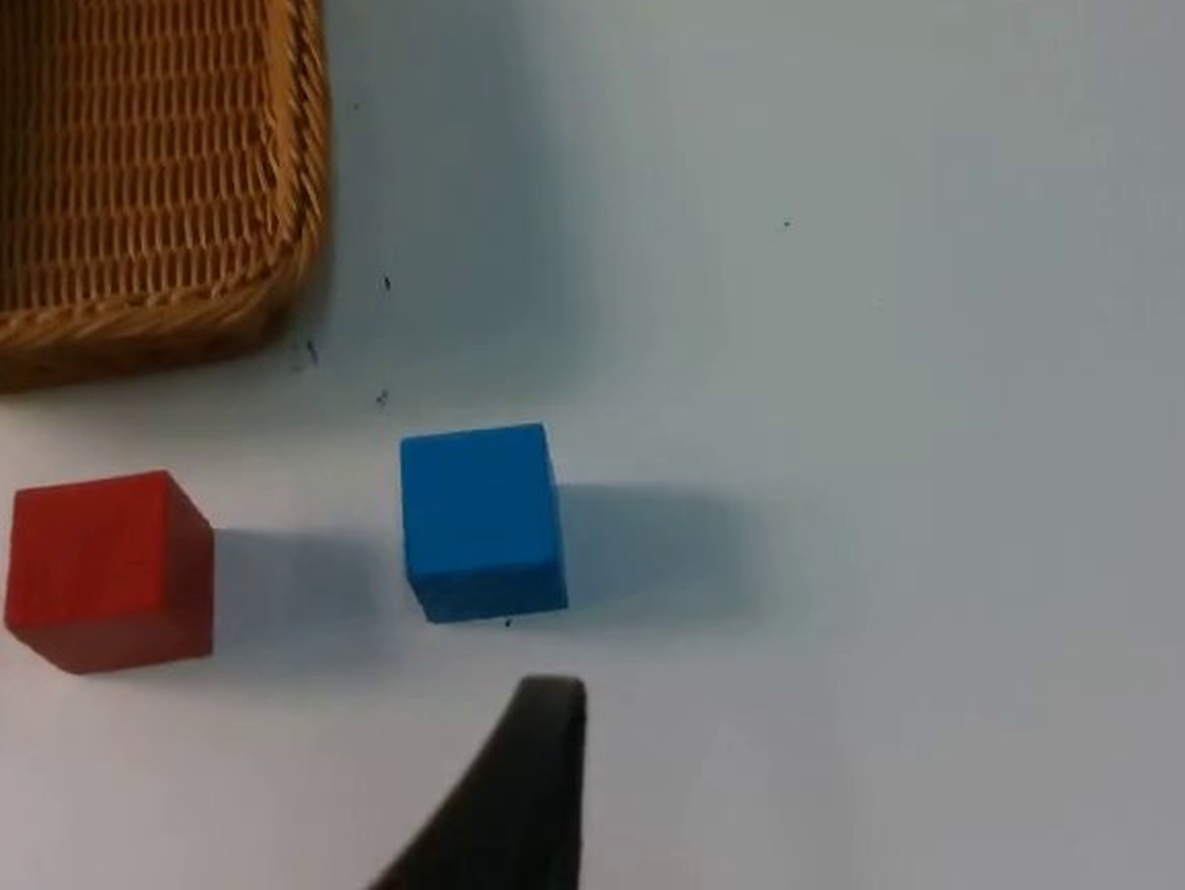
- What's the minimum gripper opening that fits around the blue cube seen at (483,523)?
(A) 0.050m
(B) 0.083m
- (A) 0.050m
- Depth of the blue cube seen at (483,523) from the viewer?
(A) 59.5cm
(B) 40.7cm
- (B) 40.7cm
